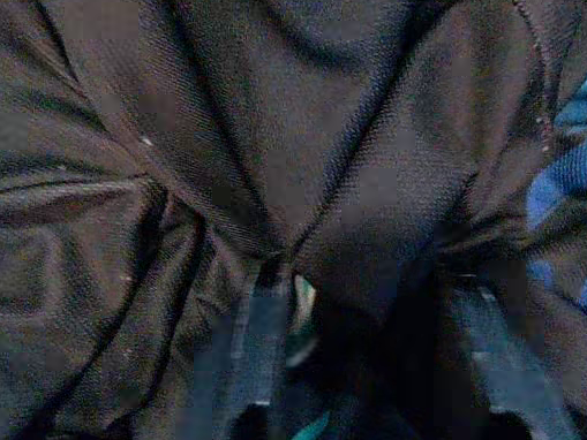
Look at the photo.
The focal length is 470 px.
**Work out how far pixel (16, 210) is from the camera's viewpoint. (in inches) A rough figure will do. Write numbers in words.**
Four inches.

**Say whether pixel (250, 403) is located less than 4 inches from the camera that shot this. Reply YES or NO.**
YES.

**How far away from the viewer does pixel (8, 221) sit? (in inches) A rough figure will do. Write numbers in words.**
Four inches.

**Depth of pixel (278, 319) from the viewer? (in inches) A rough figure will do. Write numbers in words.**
Three inches.

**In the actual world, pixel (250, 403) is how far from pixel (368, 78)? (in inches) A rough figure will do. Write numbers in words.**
Two inches.

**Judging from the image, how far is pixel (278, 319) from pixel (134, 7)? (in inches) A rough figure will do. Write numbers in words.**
Two inches.

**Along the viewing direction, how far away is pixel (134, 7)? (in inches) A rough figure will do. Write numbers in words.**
Three inches.

